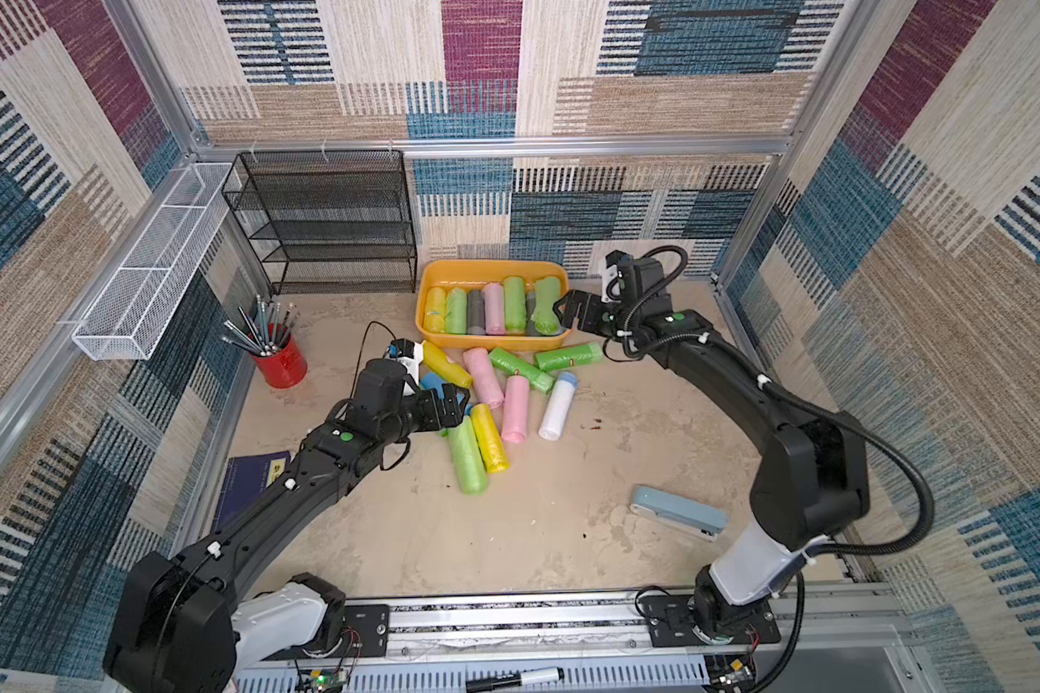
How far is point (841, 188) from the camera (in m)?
0.857
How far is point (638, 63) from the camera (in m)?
0.851
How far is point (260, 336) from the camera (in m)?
0.999
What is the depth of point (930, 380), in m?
0.698
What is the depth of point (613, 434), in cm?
96.3
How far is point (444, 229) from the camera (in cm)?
114.8
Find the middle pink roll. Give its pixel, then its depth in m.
(516, 388), 0.994 m
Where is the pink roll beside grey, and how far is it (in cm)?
(494, 291), 116.2 cm
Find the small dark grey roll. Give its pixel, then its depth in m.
(475, 299), 1.144 m
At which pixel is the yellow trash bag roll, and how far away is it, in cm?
(435, 305), 113.0 cm
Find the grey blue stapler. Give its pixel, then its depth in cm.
(704, 521), 79.6 cm
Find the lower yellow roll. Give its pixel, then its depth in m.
(496, 457), 0.890 m
